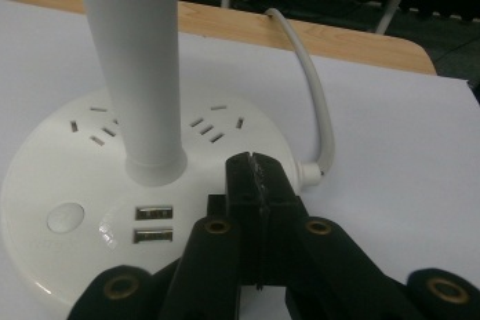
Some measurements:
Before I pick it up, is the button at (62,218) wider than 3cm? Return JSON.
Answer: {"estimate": false}
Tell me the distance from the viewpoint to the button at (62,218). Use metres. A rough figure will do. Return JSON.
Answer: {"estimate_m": 0.10}
